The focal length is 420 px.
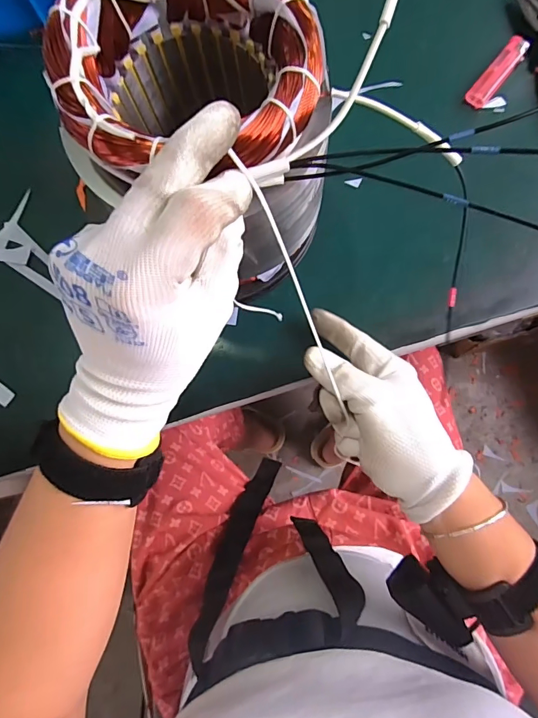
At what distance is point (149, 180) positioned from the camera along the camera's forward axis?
17.3 centimetres

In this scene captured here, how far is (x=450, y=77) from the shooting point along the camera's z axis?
1.265 feet

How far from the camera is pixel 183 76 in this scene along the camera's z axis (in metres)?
0.273

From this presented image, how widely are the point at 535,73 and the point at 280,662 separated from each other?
540mm

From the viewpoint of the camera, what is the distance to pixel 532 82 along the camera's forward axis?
0.380 m

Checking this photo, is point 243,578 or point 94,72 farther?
point 243,578

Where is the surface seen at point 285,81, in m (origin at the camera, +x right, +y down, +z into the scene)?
(0.008, -0.131, 0.197)

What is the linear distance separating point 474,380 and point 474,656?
838mm

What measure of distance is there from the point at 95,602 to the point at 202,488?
0.314m

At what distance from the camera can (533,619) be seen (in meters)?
0.261

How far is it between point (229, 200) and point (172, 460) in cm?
46.2

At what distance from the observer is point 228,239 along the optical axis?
0.663 ft

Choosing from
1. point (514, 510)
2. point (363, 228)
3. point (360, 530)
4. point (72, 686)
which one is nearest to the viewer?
point (72, 686)

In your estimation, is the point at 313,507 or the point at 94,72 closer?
the point at 94,72

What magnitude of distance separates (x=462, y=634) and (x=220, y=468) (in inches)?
14.23

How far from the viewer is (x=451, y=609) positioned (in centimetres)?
29.8

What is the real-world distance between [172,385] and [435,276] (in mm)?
243

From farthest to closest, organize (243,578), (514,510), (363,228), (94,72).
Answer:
(514,510)
(243,578)
(363,228)
(94,72)

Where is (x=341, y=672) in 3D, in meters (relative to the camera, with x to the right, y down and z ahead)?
(0.045, 0.191, 0.254)

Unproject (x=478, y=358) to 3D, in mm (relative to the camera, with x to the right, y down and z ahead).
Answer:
(559, -2, 1087)

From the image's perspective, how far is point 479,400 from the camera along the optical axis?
1.069 m

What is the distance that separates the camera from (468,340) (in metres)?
0.985

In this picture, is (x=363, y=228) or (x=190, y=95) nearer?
(x=190, y=95)
